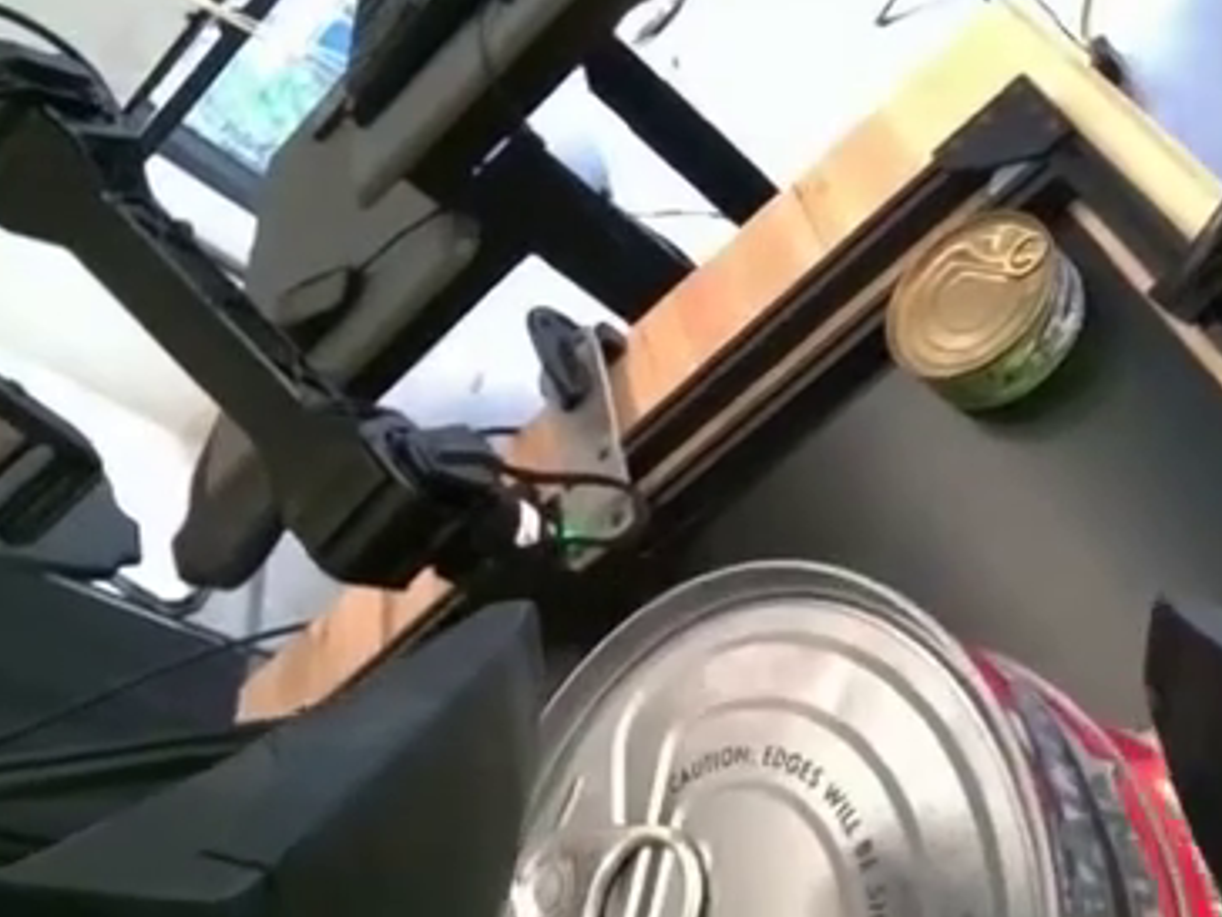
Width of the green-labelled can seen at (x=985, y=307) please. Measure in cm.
7.9 cm wide.
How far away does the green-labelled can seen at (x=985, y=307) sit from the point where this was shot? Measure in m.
0.479 m or so.
